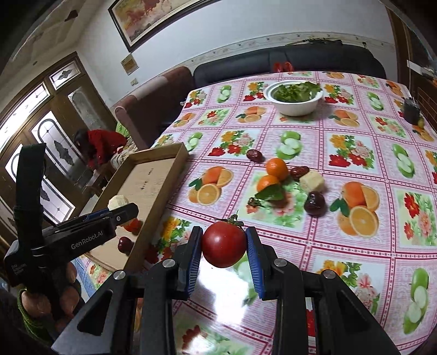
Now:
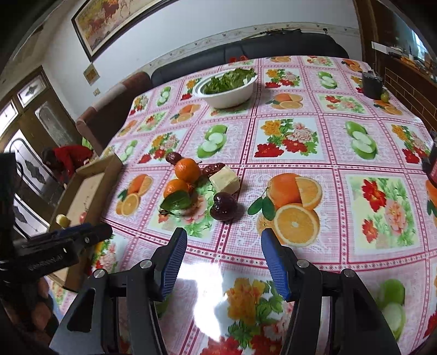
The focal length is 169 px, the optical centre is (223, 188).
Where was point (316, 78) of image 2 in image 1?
[366, 98]
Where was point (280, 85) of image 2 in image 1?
[337, 101]
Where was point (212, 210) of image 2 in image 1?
[306, 205]
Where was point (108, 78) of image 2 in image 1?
[147, 70]
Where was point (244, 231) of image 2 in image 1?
[328, 224]
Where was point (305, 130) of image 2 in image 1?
[364, 147]
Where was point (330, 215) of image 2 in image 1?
[384, 216]
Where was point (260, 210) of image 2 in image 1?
[338, 208]
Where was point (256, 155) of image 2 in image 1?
[330, 163]
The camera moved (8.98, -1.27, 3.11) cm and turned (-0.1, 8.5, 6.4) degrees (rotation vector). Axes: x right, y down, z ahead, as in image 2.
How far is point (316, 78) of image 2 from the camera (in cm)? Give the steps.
In image 1: (366, 98)
Lens distortion: too large to triangulate
Depth ≈ 32.0 cm
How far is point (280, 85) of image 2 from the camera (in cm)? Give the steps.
In image 1: (337, 101)
Lens distortion: too large to triangulate
Depth ≈ 34.6 cm
